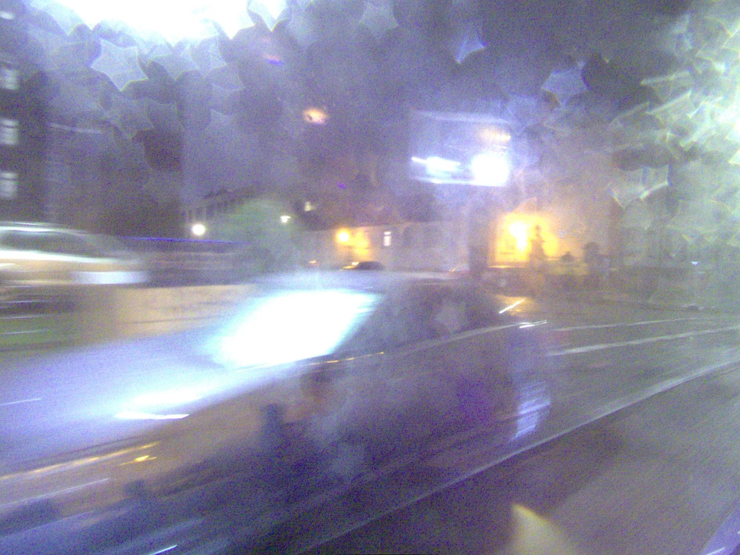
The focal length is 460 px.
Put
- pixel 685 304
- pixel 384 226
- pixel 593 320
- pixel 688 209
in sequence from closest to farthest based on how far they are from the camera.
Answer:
pixel 593 320 → pixel 685 304 → pixel 688 209 → pixel 384 226

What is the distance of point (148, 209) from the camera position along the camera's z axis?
40868mm

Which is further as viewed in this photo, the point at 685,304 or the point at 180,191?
the point at 180,191

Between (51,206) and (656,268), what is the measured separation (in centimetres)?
4726

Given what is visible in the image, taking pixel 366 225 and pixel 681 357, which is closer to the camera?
pixel 681 357

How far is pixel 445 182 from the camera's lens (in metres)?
6.59

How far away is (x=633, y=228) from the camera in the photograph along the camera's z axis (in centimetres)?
3183

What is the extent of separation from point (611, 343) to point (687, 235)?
122 feet

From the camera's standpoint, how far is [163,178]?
4143 centimetres

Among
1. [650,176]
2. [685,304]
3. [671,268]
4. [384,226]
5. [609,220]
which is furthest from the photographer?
[384,226]

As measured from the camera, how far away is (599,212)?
103 feet

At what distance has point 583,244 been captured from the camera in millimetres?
32276

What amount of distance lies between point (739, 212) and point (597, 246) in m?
40.3

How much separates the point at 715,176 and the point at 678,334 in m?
43.2

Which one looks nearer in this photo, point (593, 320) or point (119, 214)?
point (593, 320)

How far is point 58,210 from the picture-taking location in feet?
130

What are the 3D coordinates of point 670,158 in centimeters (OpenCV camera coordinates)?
(2384, -906, 3530)

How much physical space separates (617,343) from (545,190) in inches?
1110

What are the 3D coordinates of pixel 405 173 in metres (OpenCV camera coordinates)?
(0.52, -1.42, 6.49)

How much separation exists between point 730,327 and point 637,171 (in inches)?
923

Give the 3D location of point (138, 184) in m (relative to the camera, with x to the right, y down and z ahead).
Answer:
(-19.83, -7.72, 40.23)

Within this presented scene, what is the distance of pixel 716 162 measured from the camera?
41.8m

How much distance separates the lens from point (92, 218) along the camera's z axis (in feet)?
126
